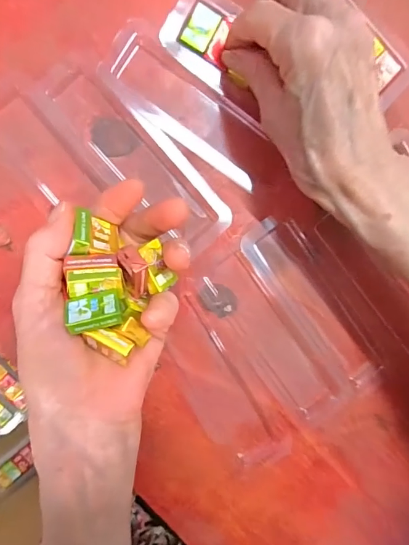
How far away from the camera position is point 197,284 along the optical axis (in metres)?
0.269

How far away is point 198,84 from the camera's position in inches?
10.54

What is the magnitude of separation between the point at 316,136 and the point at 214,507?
0.822 feet

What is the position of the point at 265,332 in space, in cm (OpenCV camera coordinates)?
(4.2, 4.1, 27.9)

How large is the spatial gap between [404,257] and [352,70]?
0.312ft

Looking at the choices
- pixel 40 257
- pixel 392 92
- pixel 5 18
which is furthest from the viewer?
pixel 392 92

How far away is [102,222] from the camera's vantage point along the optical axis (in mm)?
213

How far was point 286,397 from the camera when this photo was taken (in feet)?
0.922

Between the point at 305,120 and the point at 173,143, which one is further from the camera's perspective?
the point at 173,143

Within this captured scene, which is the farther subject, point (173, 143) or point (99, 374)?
point (173, 143)

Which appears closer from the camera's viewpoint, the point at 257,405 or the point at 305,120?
the point at 305,120

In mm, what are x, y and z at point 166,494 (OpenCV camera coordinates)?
(-27, 155, 278)

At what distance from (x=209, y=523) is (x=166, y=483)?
0.142 ft

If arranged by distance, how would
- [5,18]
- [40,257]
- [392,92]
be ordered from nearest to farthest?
[40,257], [5,18], [392,92]

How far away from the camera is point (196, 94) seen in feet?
0.883

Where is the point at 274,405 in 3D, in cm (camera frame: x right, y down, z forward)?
(4.8, 9.2, 27.9)

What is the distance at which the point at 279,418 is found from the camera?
28.0 cm

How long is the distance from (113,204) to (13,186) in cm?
8.7

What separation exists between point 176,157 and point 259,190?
5.8cm

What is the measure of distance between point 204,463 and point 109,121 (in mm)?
239

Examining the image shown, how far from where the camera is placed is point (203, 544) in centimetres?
27.9

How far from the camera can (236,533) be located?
0.283 metres

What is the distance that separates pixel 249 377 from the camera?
0.278 metres
